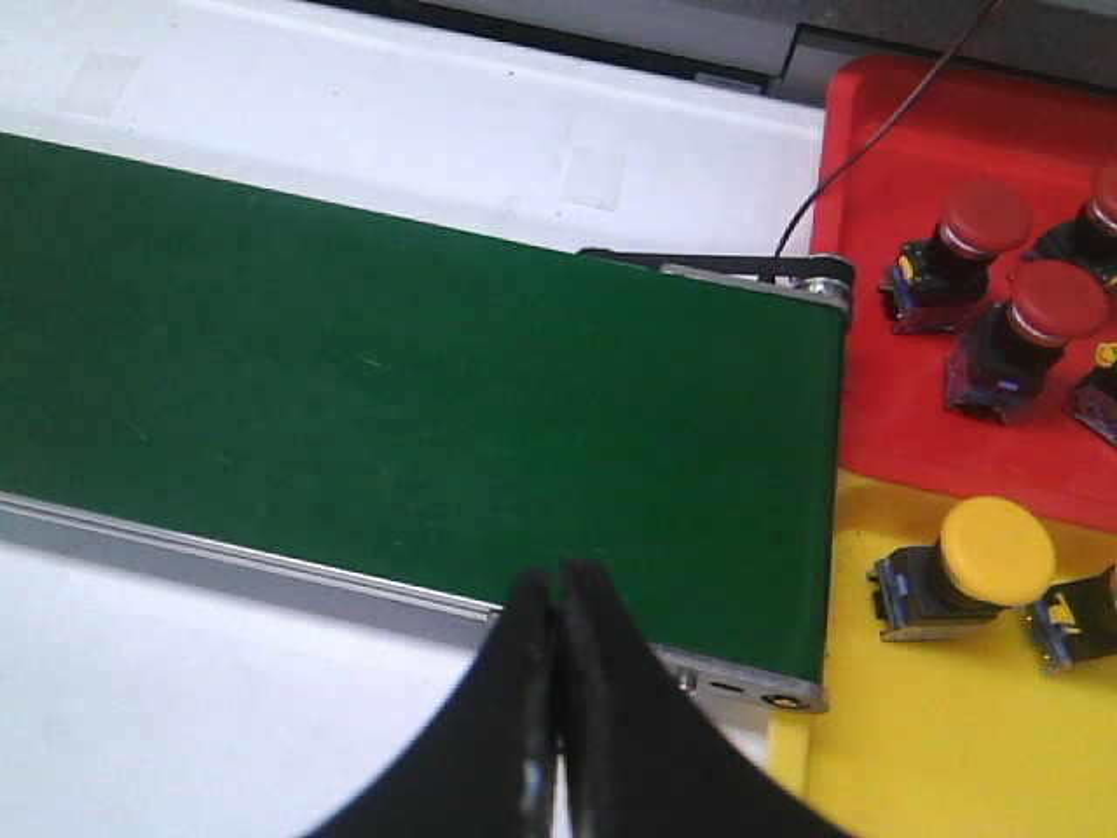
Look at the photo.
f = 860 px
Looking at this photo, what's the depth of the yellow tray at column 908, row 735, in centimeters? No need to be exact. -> 34 centimeters
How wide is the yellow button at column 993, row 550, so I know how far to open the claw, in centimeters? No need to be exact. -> 4 centimeters
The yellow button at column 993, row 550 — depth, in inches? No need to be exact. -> 12 inches
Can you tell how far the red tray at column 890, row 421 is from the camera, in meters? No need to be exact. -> 0.40 meters
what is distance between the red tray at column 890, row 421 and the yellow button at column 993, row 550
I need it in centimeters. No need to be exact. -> 11 centimeters
